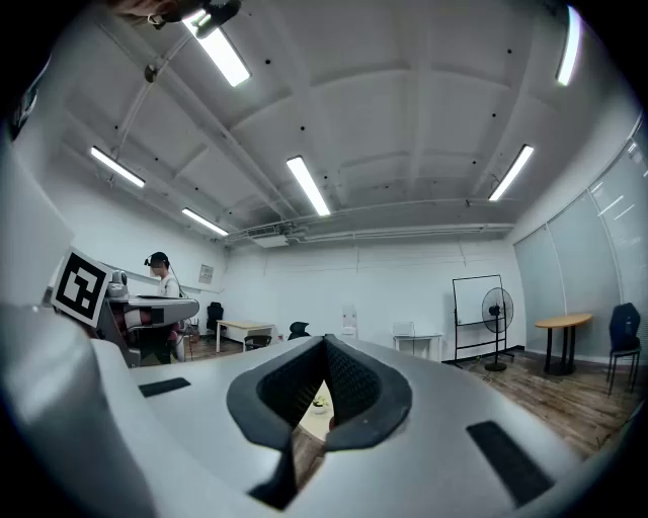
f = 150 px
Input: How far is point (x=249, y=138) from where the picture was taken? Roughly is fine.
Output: 73 in.
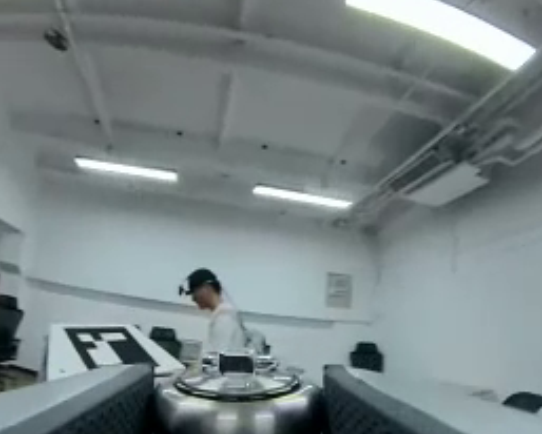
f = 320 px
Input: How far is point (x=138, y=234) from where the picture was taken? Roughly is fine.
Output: 184 in.
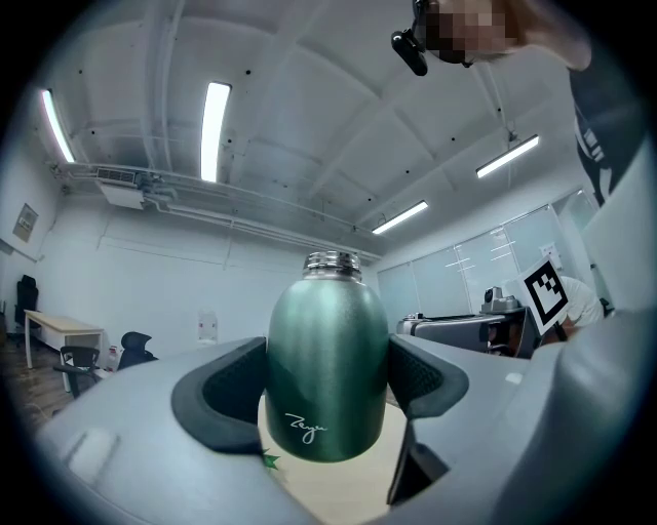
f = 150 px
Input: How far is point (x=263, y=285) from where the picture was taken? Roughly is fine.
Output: 105 in.
